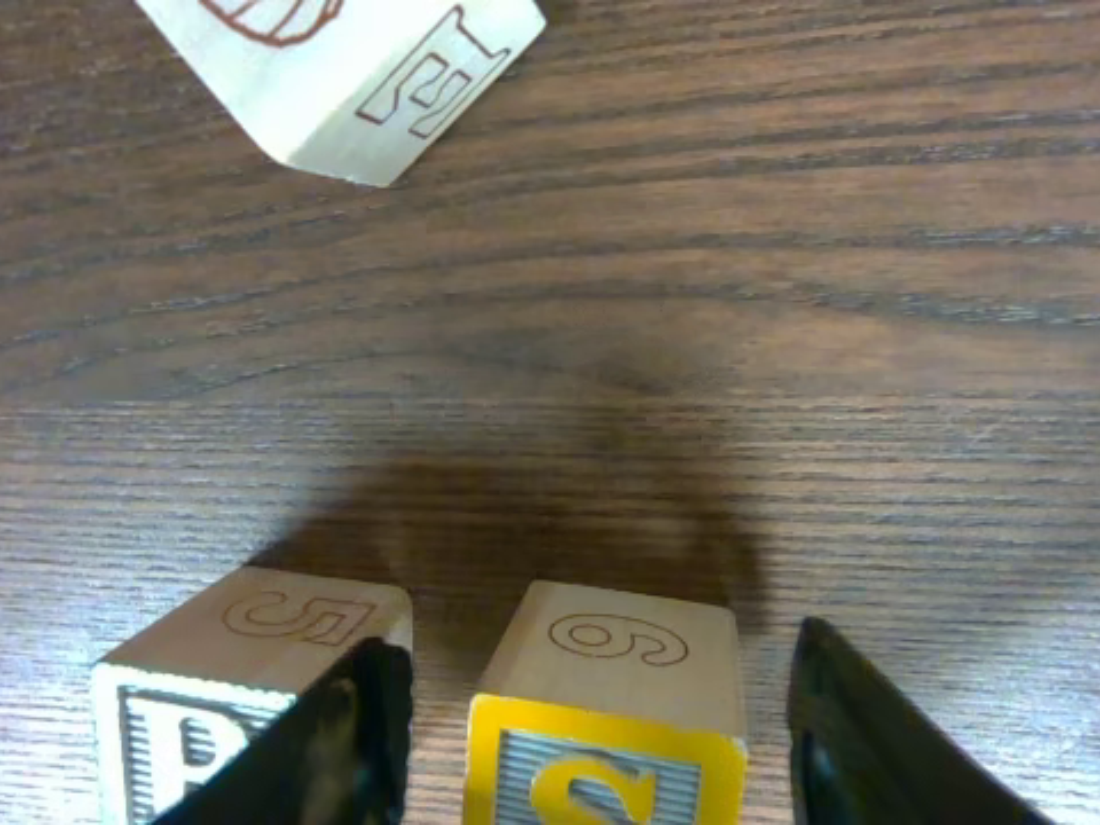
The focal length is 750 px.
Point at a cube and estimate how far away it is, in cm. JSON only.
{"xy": [606, 743], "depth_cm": 8.0}
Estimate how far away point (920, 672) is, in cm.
10.5
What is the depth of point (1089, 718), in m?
0.10
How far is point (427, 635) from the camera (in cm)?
11.7
